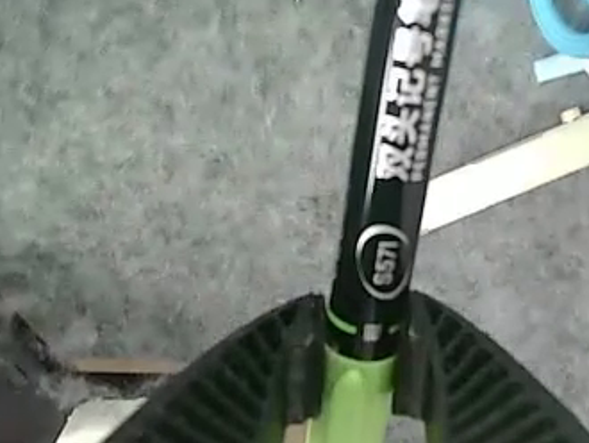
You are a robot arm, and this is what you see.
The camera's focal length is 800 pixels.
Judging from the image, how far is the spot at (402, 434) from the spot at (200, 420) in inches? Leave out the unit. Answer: 6.3
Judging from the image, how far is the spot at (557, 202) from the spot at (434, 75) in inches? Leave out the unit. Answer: 4.7
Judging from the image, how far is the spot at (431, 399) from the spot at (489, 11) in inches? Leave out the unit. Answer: 4.5
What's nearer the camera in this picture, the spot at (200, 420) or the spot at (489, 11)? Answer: spot at (200, 420)
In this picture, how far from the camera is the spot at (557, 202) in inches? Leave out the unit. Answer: 8.4
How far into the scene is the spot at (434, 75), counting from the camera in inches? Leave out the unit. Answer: 4.2
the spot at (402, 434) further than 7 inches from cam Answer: Yep
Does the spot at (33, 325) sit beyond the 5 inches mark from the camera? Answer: Yep
